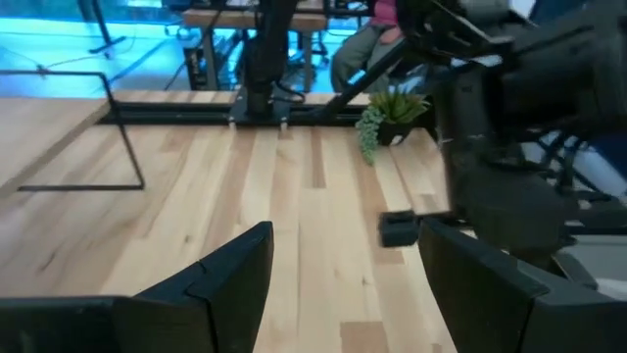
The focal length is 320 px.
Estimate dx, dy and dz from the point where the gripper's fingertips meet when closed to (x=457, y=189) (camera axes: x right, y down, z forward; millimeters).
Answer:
(104, -11, 148)

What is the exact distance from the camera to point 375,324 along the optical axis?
1.097ft

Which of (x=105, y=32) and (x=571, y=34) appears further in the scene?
(x=105, y=32)

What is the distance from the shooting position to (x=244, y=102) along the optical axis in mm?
711

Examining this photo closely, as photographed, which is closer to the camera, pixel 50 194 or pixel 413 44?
pixel 413 44

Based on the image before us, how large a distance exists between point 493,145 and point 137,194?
48.4cm

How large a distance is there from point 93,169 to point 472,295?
626 mm

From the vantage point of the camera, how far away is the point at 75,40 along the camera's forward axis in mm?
3532

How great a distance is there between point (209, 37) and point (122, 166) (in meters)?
1.542

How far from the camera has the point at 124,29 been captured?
3.555 meters

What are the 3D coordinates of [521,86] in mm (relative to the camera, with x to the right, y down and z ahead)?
(139, -63, 213)

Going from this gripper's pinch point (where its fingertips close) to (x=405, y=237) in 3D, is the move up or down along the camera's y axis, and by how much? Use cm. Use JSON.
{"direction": "down", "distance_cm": 3.0}

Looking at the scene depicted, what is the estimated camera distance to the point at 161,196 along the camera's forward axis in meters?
0.487

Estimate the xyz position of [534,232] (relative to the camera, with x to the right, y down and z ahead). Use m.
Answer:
(0.142, 0.035, 0.206)

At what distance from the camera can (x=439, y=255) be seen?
90 millimetres

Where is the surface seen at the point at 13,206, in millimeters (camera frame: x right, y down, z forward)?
(-441, 39, 457)

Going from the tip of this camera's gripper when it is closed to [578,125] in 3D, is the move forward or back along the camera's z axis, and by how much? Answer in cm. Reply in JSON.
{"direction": "forward", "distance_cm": 8.6}

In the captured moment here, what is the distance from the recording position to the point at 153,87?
2.845m

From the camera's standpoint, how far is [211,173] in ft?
1.778

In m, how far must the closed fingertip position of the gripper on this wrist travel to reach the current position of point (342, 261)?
0.304

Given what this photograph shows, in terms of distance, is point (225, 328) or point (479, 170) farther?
point (479, 170)

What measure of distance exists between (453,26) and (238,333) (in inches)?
9.85

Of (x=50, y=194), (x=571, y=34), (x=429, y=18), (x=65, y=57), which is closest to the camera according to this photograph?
(x=571, y=34)

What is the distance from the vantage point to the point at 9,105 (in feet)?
1.272

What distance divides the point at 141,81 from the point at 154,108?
2.683 metres

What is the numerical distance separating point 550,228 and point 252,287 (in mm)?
205

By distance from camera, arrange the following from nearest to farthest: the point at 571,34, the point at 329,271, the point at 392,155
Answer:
the point at 571,34
the point at 329,271
the point at 392,155
